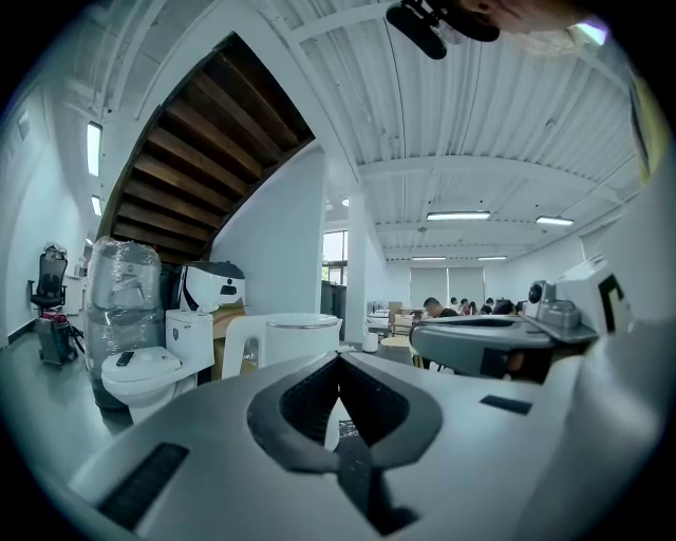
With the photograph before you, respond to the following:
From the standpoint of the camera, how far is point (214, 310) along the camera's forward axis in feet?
3.15

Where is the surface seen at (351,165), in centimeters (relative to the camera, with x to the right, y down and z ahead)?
(16.9, -129.2, 172.0)

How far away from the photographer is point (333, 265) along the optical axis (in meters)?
4.20

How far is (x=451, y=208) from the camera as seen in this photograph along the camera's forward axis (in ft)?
8.64

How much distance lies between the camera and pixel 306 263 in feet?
4.52

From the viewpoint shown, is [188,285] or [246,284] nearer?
[188,285]

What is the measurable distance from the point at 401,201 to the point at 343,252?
6.356 ft

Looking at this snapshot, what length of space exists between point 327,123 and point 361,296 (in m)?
1.98

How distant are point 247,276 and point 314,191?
1.15 metres

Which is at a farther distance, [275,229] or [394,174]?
[394,174]

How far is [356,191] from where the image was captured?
223.4 centimetres

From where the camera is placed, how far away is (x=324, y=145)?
1.43 metres

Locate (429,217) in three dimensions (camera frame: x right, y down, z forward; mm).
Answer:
(1710, -1016, 2638)

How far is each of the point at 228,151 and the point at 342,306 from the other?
2.33m

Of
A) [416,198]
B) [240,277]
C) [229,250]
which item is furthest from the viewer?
[416,198]

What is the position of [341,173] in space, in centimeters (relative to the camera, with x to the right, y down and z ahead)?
(5.7, -127.0, 187.4)

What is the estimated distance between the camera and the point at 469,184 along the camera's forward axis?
1.98 m

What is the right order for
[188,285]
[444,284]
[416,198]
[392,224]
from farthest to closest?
[444,284]
[392,224]
[416,198]
[188,285]

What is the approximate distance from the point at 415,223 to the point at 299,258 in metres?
3.04

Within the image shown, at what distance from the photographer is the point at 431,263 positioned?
4.16 metres

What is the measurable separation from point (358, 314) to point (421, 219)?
8.463 ft

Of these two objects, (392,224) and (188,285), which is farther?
(392,224)

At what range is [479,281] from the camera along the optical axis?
3.66 m
